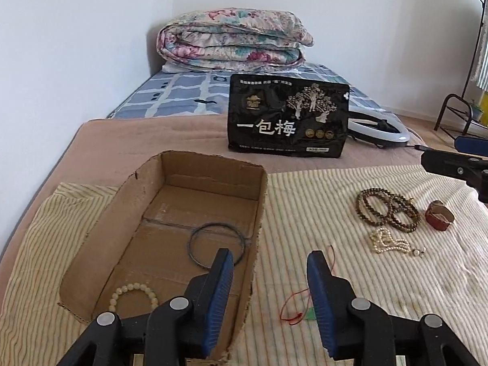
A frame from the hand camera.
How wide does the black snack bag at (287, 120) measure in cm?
15.2 centimetres.
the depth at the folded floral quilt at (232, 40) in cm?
99.3 centimetres.
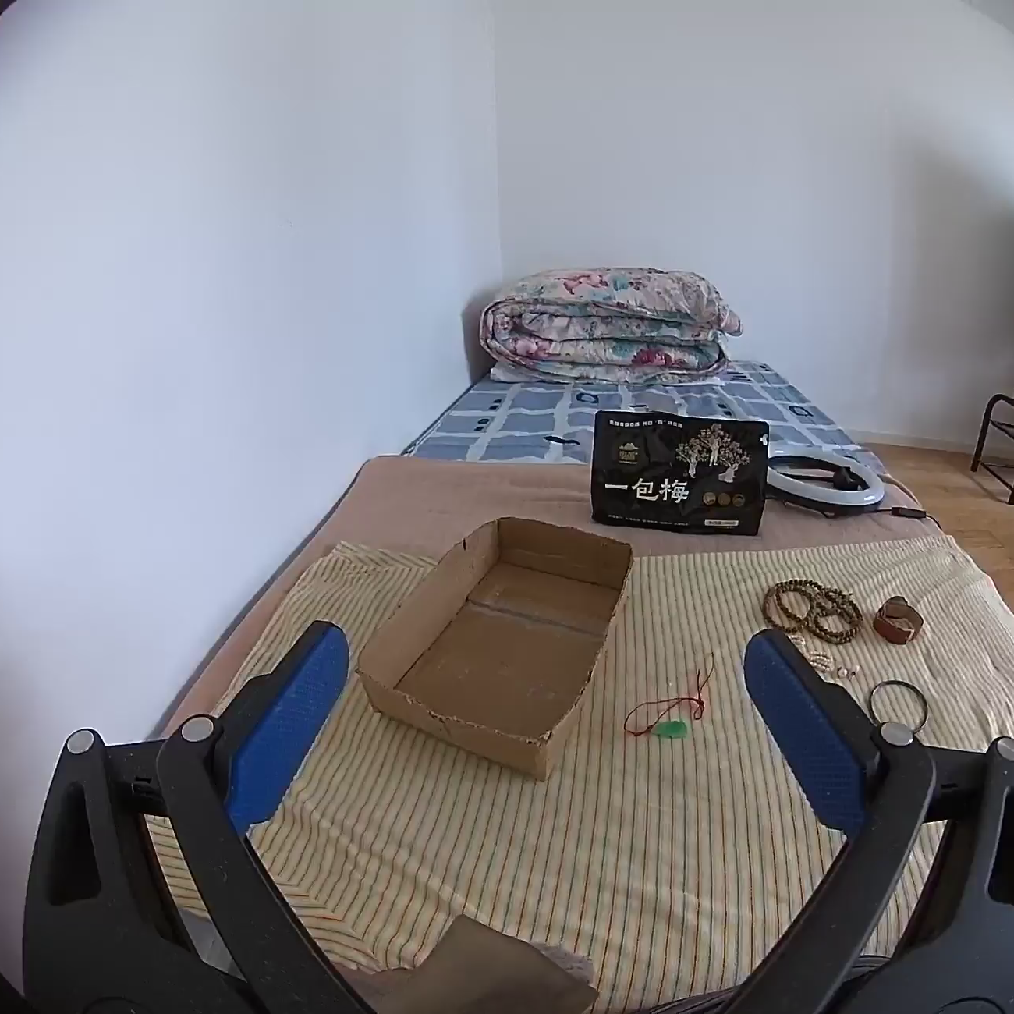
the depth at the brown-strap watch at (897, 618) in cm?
42.8 centimetres.
